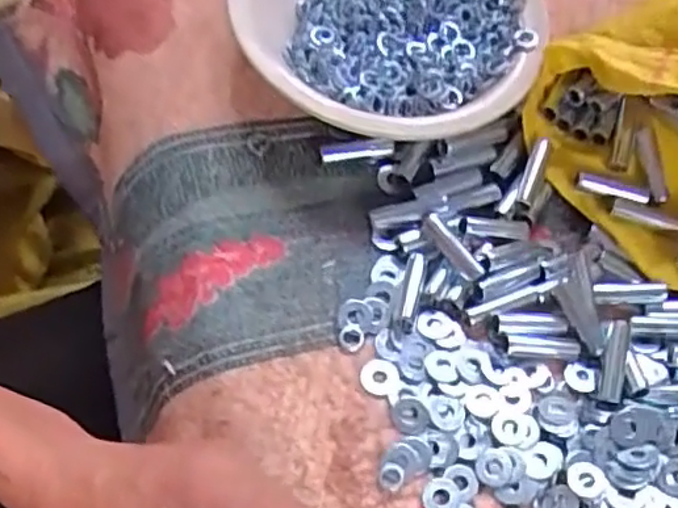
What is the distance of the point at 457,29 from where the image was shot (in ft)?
1.44

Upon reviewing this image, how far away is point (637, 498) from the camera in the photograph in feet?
1.11

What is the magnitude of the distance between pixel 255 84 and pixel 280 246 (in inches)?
3.84

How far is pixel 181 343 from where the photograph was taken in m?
0.38

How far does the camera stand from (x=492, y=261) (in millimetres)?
400

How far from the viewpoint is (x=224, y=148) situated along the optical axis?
42.3cm

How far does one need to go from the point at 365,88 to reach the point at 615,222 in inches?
6.14

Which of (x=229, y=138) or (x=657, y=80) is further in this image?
(x=229, y=138)

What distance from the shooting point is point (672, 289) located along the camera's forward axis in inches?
15.99

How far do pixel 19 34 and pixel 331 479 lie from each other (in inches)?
13.36

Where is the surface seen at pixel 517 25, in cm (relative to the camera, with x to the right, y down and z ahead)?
(9.9, -12.2, 43.1)

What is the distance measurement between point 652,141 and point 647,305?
95 mm

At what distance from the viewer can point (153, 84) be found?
0.43 metres

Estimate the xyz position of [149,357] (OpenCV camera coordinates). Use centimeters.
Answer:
(-9.6, 5.5, 39.3)

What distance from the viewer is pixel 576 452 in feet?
1.17

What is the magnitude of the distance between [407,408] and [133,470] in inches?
5.33

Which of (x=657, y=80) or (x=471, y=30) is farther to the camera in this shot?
(x=471, y=30)

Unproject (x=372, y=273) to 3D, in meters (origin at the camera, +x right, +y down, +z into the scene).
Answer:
(0.019, 0.012, 0.403)

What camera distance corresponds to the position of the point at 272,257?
40.3cm
